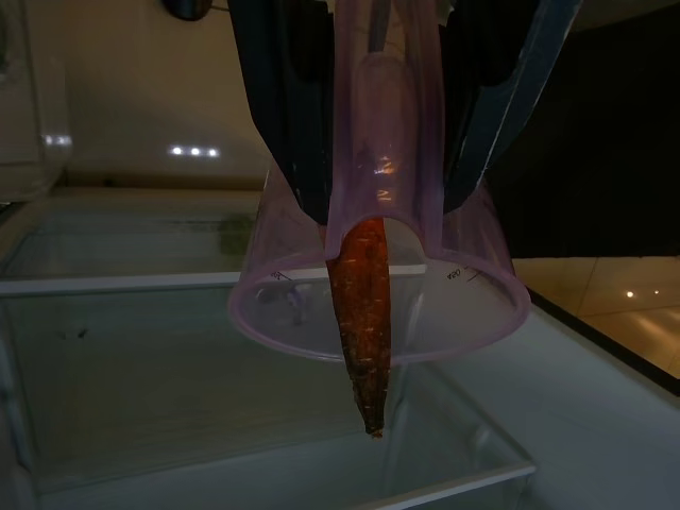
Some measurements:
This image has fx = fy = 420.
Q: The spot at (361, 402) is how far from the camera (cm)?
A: ~12.6 centimetres
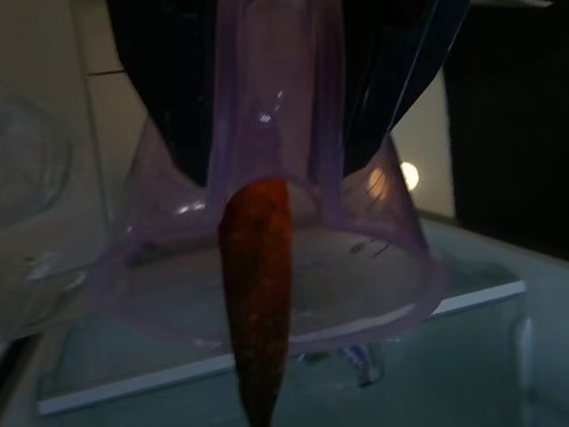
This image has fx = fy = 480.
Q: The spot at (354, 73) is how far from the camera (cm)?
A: ~7.6 centimetres
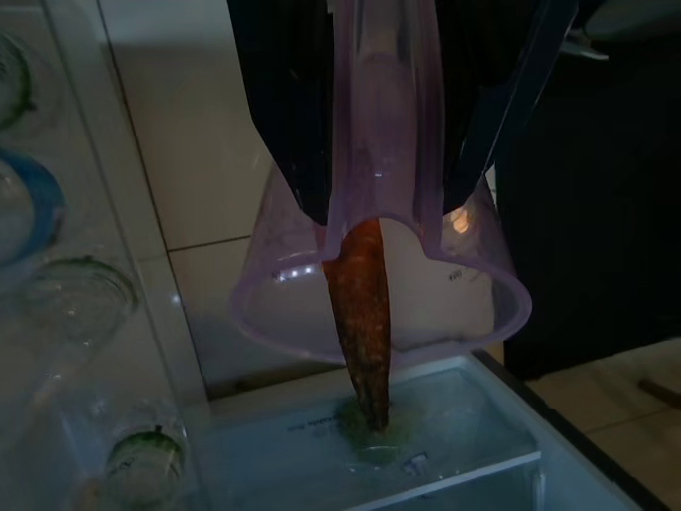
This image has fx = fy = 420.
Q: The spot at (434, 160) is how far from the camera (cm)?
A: ~8.8 centimetres
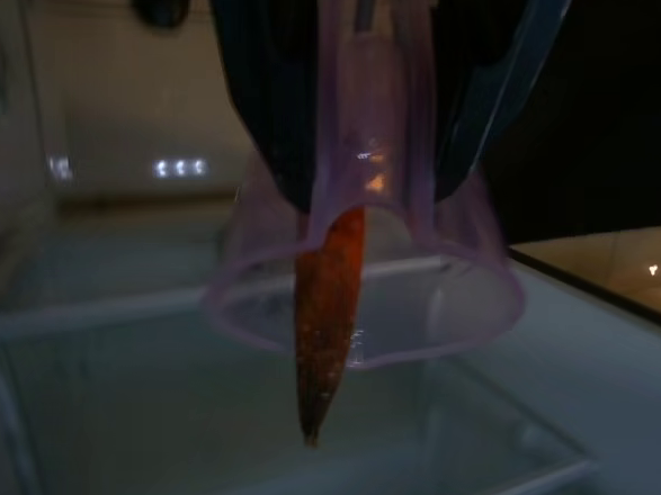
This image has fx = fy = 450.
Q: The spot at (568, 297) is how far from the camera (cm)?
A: ~37.9 centimetres
